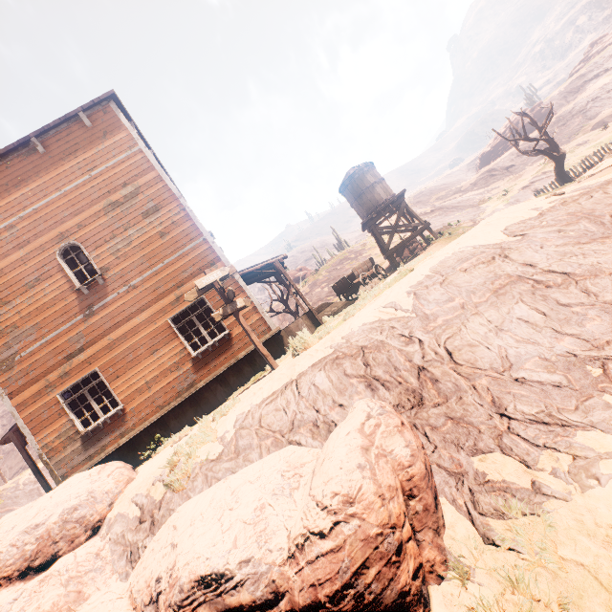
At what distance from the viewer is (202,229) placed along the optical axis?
10.6m

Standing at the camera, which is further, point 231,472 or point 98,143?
point 98,143

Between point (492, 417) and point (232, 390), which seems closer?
point (492, 417)

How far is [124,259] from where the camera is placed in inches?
403

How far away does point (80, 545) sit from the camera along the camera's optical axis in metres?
4.87

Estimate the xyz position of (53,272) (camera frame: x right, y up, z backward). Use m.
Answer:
(-8.27, 1.11, -10.01)

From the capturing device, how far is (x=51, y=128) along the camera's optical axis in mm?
10484

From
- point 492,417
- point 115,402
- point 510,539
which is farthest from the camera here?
point 115,402

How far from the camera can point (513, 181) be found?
40.8m

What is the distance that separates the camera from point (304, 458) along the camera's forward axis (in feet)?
13.6

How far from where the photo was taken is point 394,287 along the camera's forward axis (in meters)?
6.29

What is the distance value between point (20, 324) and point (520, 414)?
13.1 m

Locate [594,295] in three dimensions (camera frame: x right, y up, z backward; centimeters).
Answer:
(381, 13, -405)

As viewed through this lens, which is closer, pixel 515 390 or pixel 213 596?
pixel 213 596

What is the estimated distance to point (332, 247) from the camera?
6706 centimetres

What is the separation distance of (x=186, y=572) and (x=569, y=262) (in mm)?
6237

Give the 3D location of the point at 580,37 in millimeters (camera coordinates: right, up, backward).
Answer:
(63789, 62236, -71000)

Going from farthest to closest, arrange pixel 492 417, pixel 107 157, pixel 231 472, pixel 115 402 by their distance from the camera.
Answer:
1. pixel 107 157
2. pixel 115 402
3. pixel 231 472
4. pixel 492 417

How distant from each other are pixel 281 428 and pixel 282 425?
0.06 m

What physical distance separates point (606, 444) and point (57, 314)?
13.0 m

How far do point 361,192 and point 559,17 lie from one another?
365ft

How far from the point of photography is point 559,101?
5512cm

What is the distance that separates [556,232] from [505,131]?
6548 centimetres
